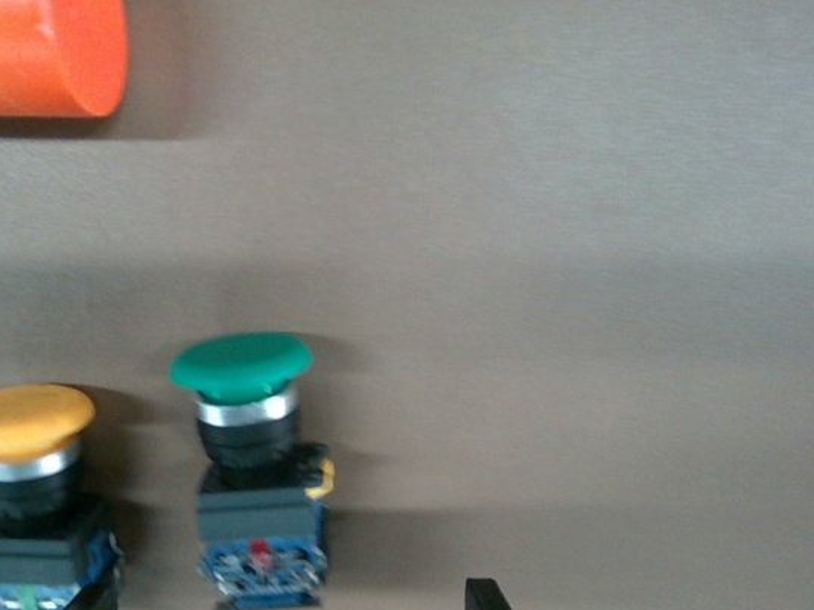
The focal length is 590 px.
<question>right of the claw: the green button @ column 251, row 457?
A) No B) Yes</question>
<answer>A</answer>
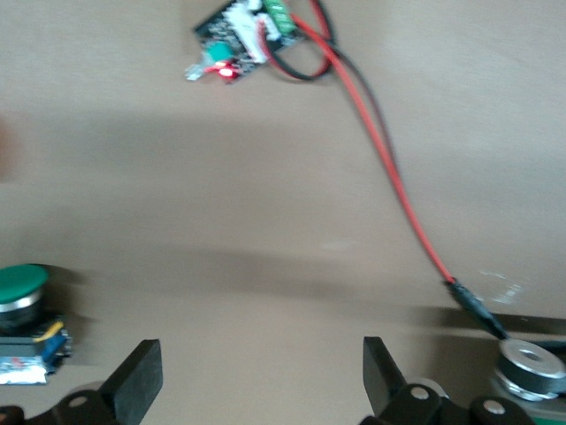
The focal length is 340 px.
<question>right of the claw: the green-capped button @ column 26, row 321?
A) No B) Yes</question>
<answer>A</answer>
